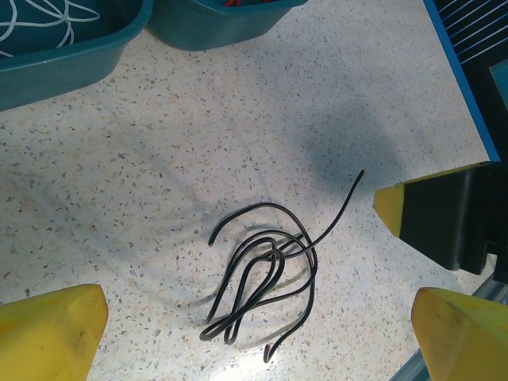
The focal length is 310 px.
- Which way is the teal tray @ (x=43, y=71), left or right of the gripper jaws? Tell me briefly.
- Left, I think.
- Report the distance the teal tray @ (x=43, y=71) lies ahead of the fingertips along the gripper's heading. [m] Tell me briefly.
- It's 0.093 m.
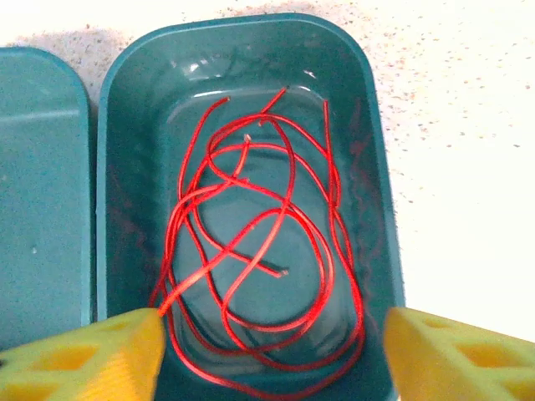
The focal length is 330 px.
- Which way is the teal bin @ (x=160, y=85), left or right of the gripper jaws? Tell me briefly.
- Left, I think.
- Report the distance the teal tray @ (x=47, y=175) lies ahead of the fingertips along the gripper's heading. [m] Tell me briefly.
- It's 0.169 m.
